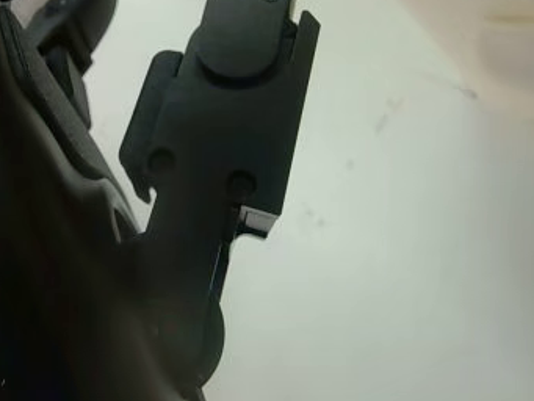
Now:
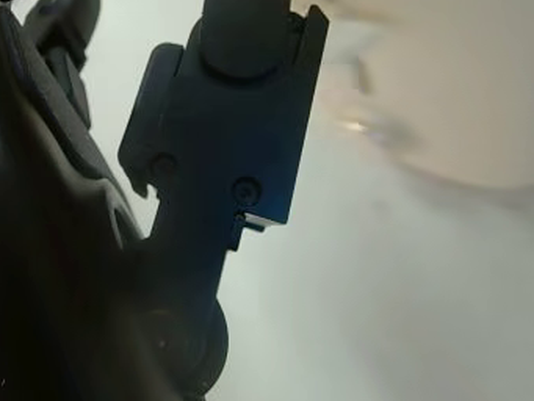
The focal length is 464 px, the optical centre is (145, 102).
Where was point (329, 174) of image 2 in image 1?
[520, 167]
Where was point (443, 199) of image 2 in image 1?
out of view
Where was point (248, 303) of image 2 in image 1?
[463, 330]
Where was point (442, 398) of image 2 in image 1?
out of view
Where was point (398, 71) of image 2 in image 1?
out of view
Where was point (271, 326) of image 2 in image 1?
[500, 353]
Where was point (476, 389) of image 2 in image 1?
out of view
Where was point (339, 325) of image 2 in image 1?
out of view
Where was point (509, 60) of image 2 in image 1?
out of view
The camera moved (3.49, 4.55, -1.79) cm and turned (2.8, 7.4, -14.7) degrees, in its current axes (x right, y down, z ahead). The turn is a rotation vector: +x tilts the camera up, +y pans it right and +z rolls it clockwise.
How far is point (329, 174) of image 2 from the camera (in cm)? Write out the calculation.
Match in image 1: (520, 167)
Lens distortion: small
Corrected for the turn = (520, 167) rotated by (-2.8, -7.4, 14.7) degrees = (406, 263)
Disparity in y = 263 − 174 = 89 px
Pixels from centre = 263 − 102 = 161 px
Depth = (focal length × move down − pixels from centre × move ahead) / disparity = (464 × 4.55 − 161 × (-1.79)) / 89 = (2111.2 − (-288.19)) / 89 = 2399.39 / 89 = 27.0 cm
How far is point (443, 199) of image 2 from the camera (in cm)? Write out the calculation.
Match in image 1: out of view, so can't triangulate
Depth by eye ≈ 23.1 cm
